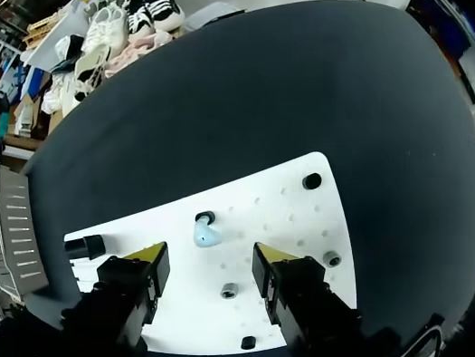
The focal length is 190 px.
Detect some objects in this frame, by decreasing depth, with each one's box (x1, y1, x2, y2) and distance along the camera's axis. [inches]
- white sneaker: [82, 3, 128, 58]; 19.0 in
- pink cloth: [104, 30, 173, 78]; 16.9 in
- white sneaker: [74, 44, 111, 94]; 16.8 in
- black cylinder: [64, 235, 106, 260]; 5.3 in
- white perforated board: [65, 152, 356, 355]; 5.2 in
- gray metal nut: [220, 283, 239, 299]; 4.7 in
- light blue plastic part: [194, 217, 223, 247]; 4.2 in
- gray metal nut: [323, 251, 342, 267]; 4.1 in

